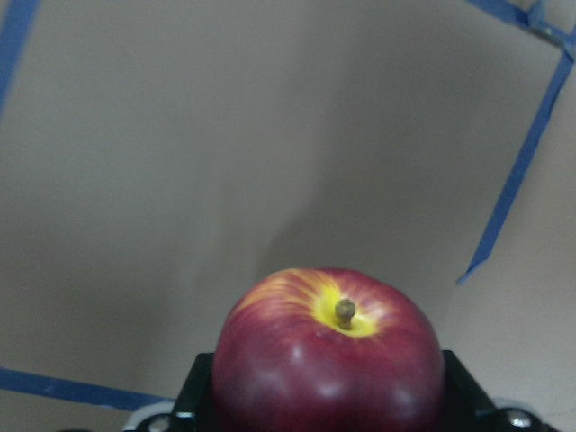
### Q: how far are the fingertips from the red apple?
Roughly 0.045 m.

